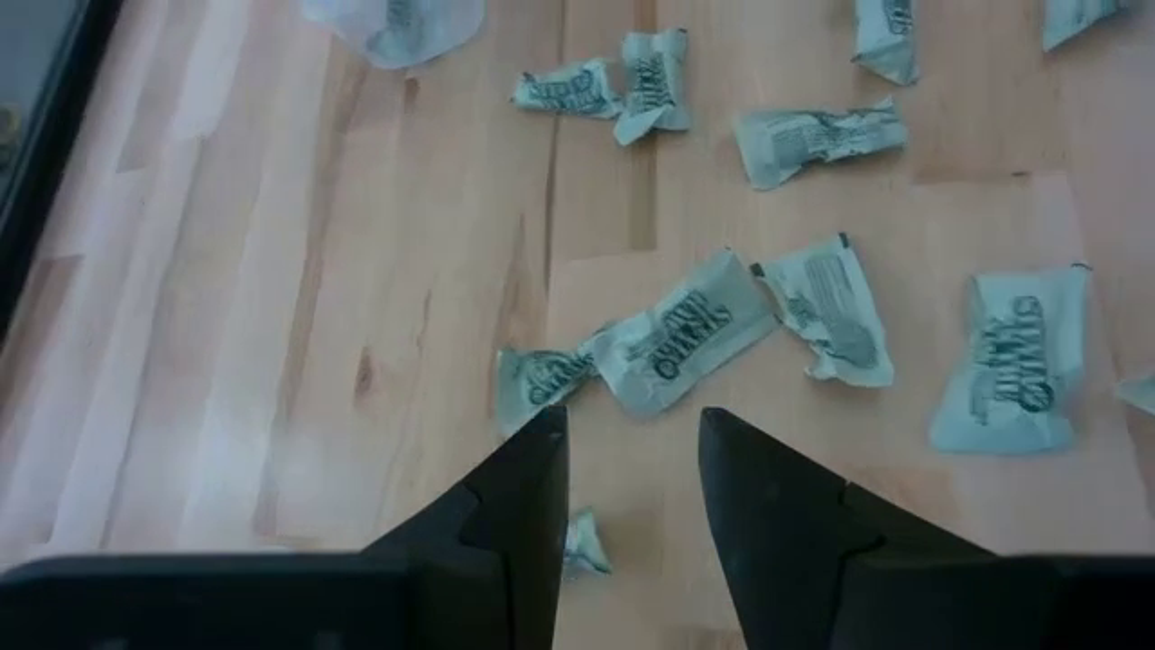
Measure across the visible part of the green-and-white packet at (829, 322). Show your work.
True size ≈ 2.4 cm
Endpoints: (798, 334), (874, 306)
Size in pixels = √((874 - 798)² + (334 - 306)²) = 81 px
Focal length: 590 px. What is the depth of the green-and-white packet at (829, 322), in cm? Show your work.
Distance from the camera = focal length × true size / size in pixels = 590 × 2.4 / 81 = 17.5 cm
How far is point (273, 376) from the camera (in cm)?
26.6
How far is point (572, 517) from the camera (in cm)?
19.8
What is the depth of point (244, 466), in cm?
25.6
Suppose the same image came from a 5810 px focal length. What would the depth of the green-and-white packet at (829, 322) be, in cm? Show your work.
Distance from the camera = focal length × true size / size in pixels = 5810 × 2.4 / 81 = 172.1 cm
